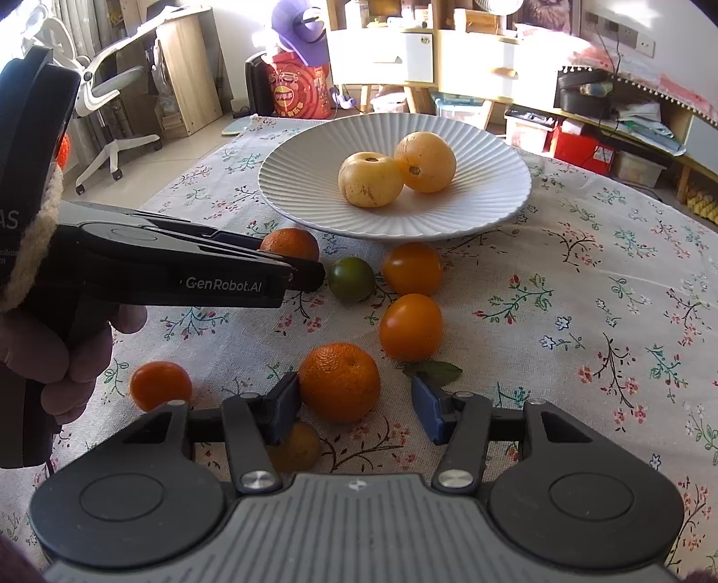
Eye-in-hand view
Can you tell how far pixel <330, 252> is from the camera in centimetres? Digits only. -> 22.8
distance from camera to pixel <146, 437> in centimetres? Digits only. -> 6.8
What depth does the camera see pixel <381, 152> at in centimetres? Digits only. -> 28.9
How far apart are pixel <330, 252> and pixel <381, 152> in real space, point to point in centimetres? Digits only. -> 13.0
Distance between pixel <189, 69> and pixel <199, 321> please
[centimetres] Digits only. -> 180.7
